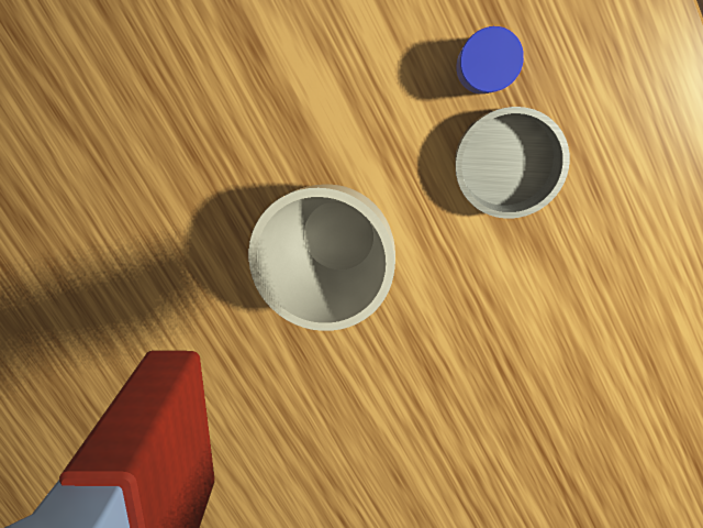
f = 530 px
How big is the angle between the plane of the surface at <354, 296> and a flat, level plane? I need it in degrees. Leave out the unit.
80
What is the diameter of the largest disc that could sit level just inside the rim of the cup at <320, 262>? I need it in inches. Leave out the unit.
2.4
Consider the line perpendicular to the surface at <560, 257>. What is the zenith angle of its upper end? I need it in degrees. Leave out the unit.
0
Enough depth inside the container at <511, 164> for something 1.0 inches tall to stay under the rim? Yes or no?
No
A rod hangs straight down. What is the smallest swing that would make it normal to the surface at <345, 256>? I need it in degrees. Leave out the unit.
0
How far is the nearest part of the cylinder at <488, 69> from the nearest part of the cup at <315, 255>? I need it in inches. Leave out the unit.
2.7
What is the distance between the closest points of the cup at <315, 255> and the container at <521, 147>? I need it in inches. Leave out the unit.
1.5
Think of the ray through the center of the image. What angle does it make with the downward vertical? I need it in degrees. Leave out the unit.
18
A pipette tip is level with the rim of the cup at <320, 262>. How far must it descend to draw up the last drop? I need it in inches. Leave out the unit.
2.0
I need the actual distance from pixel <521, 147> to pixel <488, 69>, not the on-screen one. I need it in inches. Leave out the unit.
2.0
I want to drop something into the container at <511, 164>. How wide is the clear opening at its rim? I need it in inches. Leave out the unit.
1.8
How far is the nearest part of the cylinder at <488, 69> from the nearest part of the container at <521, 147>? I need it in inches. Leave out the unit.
0.3
